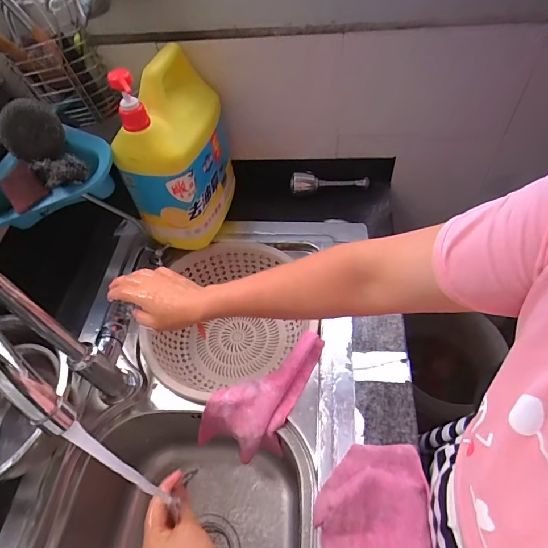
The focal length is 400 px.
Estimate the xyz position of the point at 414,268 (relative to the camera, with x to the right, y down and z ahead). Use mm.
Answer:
(126, -5, 356)

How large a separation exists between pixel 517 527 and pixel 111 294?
0.491 meters

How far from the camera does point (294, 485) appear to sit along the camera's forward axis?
67.3cm

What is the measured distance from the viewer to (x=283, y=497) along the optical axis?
67.2 cm

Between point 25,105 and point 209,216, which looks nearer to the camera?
point 25,105

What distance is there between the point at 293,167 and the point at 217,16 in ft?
0.939

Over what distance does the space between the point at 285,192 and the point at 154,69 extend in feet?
1.102

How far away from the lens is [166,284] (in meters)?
0.513

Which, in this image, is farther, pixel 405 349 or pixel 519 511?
pixel 405 349

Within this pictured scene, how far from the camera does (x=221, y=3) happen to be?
0.604 meters

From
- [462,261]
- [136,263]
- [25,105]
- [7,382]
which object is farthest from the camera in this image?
[136,263]

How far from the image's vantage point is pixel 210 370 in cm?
71.9

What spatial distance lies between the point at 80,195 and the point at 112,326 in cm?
20.1

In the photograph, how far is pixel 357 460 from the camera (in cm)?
51.4

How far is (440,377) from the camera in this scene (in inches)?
50.22

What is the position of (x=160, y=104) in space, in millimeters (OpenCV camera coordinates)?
(-165, -245, 574)

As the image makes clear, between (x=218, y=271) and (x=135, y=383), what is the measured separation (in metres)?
0.262

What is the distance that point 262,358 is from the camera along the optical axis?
0.728m

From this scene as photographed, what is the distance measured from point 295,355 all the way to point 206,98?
0.427 m

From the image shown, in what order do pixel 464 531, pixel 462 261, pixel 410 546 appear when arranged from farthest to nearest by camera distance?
pixel 410 546 > pixel 464 531 > pixel 462 261

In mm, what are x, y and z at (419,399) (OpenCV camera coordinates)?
(362, 314, 989)

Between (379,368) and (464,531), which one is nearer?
(464,531)

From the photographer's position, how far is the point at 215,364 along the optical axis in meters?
0.726
